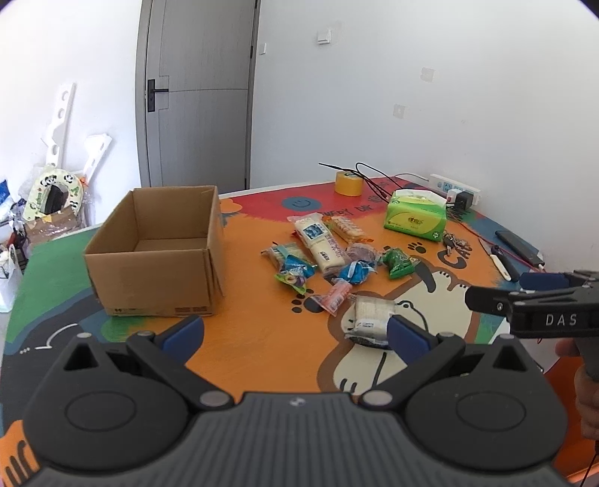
nearer item, pixel [147, 97] vs the box near [157, 255] ... the box near [157, 255]
nearer item, pixel [130, 303] vs pixel [189, 190] ... pixel [130, 303]
nearer item, pixel [255, 209] vs pixel [318, 166] ... pixel [255, 209]
nearer item, pixel [111, 155] vs pixel [528, 194] ... pixel [528, 194]
Euclidean the box near [157, 255]–pixel [130, 303] ... 8.7 cm
